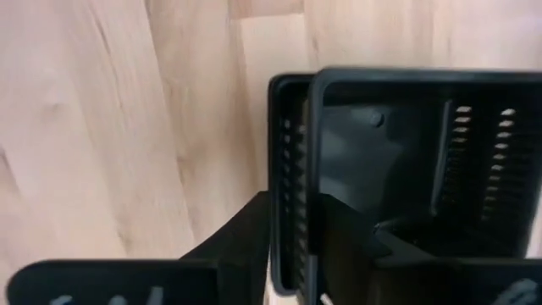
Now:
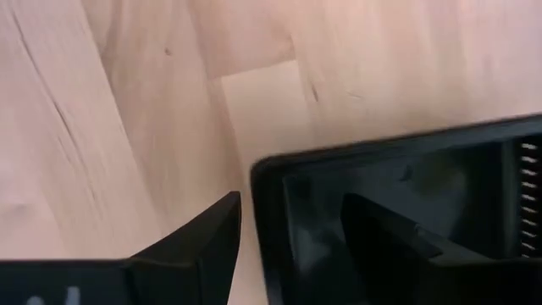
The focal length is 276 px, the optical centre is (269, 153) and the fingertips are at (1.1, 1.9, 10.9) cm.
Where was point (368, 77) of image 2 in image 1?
[358, 38]
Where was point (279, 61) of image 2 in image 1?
[290, 12]
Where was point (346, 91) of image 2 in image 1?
[339, 46]
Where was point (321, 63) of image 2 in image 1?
[323, 20]
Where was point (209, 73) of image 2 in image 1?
[231, 13]
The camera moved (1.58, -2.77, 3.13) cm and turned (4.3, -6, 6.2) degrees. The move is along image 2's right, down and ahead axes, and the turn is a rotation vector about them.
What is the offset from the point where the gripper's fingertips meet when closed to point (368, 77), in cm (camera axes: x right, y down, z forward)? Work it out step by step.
Same point in image 1: (358, 38)
Lens distortion: small
Corrected for the turn = (358, 38) rotated by (-4.3, 6, -6.2) degrees = (376, 47)
Disparity in y = 47 - 77 = -30 px
Pixels from centre = 47 - 153 = -106 px
Depth = (focal length * move down - pixels from centre * move ahead) / disparity = (276 * (-2.77) - (-106) * 3.13) / (-30) = (-764.52 - (-331.78)) / (-30) = -432.74 / (-30) = 14.4 cm
Right of the camera = (x - centre x) * depth / focal length = (368 - 269) * 14.4 / 276 = 5.2 cm
Down from the camera = (y - centre y) * depth / focal length = (77 - 153) * 14.4 / 276 = -4.0 cm
Offset = (right, down, depth) - fingertips = (5.2, -4.0, 14.4) - (1.1, 1.9, 10.9) = (4.1, -5.9, 3.5) cm
If I closed now, would that point be between the fingertips? no
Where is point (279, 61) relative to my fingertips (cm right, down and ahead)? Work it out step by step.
Same point in image 1: (290, 12)
Lens distortion: small
Corrected for the turn = (290, 12) rotated by (-4.3, 6, -6.2) degrees = (304, 33)
Disparity in y = 33 - 61 = -28 px
Pixels from centre = 33 - 153 = -120 px
Depth = (focal length * move down - pixels from centre * move ahead) / disparity = (276 * (-2.77) - (-120) * 3.13) / (-28) = (-764.52 - (-375.6)) / (-28) = -388.92 / (-28) = 13.9 cm
Right of the camera = (x - centre x) * depth / focal length = (279 - 269) * 13.9 / 276 = 0.5 cm
Down from the camera = (y - centre y) * depth / focal length = (61 - 153) * 13.9 / 276 = -4.6 cm
Offset = (right, down, depth) - fingertips = (0.5, -4.6, 13.9) - (1.1, 1.9, 10.9) = (-0.6, -6.5, 3.0) cm
If I closed now, would that point be between the fingertips? no
